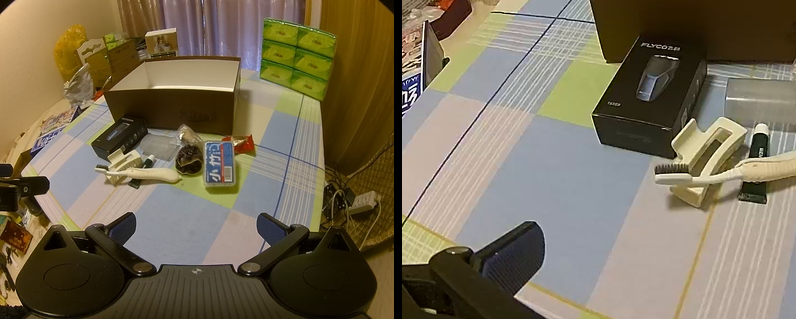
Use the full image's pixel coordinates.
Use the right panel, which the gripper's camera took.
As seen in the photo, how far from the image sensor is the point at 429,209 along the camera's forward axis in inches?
16.26

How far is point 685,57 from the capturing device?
41.1cm

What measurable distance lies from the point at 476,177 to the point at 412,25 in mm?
892

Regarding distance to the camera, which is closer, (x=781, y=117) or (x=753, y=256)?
(x=753, y=256)

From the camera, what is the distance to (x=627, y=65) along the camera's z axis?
1.380ft

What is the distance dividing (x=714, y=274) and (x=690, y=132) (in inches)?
5.03

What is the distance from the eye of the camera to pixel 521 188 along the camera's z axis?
1.332 feet

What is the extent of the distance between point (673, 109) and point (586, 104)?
122mm

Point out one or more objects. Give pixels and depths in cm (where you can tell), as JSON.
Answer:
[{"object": "black shaver box", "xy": [653, 93], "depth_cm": 38.5}, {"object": "white folding brush", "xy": [773, 166], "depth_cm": 33.2}, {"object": "clear case", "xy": [761, 102]}, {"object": "checked tablecloth", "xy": [583, 193], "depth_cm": 38.9}, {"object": "empty brown box", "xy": [744, 16], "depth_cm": 39.6}]

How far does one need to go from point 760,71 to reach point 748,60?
0.020m

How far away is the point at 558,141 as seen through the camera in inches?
17.07

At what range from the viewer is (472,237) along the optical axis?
1.257 ft

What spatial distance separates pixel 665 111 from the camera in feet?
1.210

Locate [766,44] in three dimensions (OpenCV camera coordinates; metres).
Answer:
(0.183, -0.128, 0.419)

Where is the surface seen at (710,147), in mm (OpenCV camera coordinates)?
(102, -11, 373)

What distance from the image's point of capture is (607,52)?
484 mm

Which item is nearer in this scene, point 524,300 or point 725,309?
point 725,309

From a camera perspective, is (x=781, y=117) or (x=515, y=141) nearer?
(x=781, y=117)
